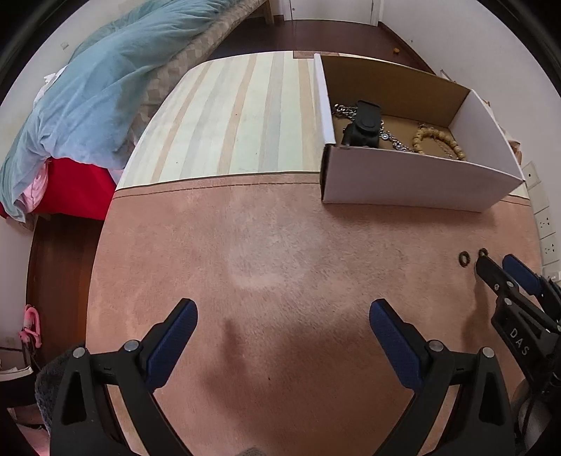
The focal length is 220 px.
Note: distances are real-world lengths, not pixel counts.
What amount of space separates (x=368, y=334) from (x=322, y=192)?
0.361 feet

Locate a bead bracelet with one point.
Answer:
(440, 136)

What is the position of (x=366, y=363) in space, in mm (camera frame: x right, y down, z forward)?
(62, 92, 128)

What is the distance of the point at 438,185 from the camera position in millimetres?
121

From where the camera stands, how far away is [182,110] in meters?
0.23

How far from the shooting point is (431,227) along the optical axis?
15.3cm

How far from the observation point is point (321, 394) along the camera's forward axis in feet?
0.41

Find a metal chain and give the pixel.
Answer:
(393, 138)

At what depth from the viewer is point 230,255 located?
163 mm

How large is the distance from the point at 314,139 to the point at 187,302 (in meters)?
0.18

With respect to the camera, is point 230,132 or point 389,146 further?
point 230,132

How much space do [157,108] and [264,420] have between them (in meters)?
0.50

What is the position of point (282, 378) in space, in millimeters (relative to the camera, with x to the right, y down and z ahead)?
(1, 102, 132)

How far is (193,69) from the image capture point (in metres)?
0.28

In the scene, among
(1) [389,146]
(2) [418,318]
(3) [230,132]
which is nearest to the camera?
(2) [418,318]

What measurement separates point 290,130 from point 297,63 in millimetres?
159

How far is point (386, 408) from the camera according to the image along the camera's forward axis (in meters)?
0.11

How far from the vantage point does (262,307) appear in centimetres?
14.9

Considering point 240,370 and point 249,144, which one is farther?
point 249,144
